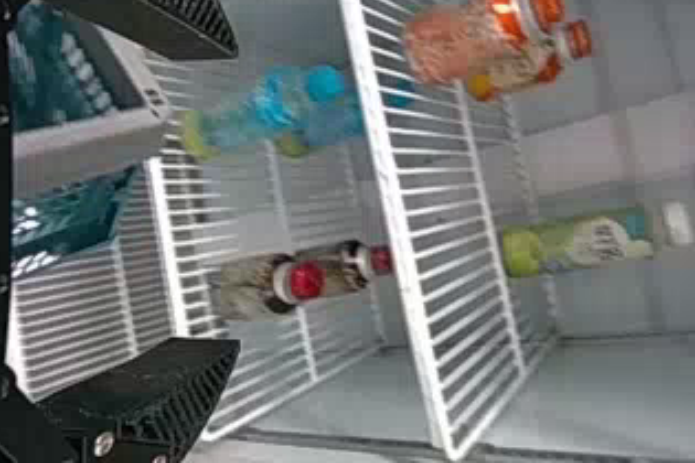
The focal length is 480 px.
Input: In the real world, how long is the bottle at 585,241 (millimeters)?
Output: I'd say 171 millimeters.
